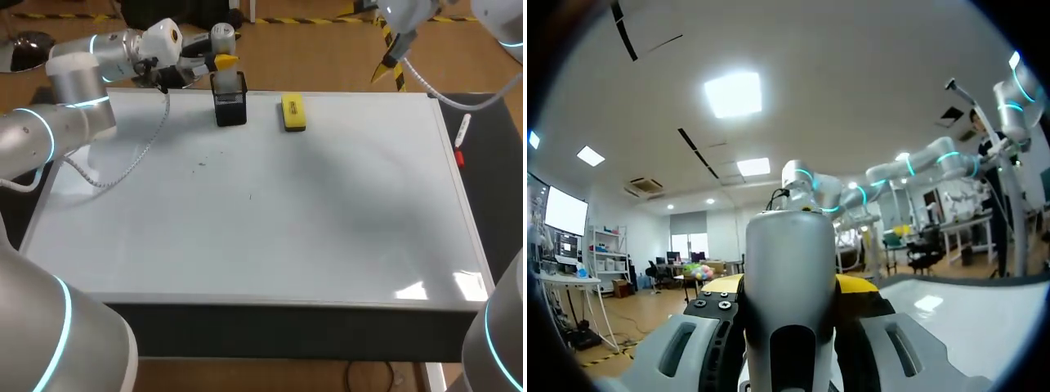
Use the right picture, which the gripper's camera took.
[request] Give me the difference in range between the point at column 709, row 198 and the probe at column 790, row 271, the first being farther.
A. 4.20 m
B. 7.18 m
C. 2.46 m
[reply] A
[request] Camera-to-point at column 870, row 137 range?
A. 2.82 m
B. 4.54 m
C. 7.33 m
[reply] A
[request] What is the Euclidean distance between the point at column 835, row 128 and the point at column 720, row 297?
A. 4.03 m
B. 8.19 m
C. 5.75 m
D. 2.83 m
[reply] D
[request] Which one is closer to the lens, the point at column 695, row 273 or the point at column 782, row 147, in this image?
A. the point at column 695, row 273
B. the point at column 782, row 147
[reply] A
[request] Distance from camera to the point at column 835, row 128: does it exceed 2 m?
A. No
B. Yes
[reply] B
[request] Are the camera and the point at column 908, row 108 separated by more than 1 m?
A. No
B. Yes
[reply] B
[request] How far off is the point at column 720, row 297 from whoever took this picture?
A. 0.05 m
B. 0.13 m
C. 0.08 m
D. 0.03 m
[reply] C
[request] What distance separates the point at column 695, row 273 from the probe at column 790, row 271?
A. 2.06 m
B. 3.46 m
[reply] A
